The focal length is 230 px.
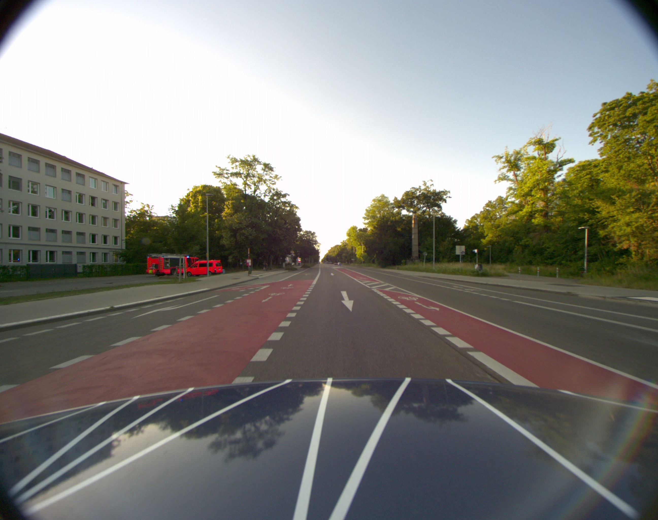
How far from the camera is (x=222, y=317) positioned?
757cm

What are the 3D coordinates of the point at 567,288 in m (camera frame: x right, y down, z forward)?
(14.11, 1.54, 13.75)

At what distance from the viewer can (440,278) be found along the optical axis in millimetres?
23098

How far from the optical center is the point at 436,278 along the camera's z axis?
926 inches

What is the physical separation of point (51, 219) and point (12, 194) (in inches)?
188

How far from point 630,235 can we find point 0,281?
58162mm

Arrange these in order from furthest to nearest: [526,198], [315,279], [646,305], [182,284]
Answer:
[526,198] → [315,279] → [182,284] → [646,305]

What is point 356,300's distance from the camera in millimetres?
10133

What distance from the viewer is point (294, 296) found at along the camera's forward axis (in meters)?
11.6

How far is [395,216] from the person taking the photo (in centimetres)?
5631

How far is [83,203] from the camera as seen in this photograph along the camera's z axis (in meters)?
38.7

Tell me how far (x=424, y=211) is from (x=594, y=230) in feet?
120

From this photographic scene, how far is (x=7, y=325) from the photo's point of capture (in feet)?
22.6

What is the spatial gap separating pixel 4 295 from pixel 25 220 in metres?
27.8

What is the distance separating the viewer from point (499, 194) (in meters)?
70.6

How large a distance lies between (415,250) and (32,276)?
5826cm

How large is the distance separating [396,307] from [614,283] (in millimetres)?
15207

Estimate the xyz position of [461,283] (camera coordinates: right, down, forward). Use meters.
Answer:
(11.02, 1.74, 19.43)

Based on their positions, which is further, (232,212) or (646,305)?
(232,212)

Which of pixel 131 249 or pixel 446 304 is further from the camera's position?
pixel 131 249

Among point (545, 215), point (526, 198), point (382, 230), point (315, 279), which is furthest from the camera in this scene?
point (382, 230)

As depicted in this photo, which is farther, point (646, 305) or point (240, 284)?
point (240, 284)

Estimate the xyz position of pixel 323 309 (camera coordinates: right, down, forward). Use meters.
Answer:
(-0.25, 1.67, 8.23)
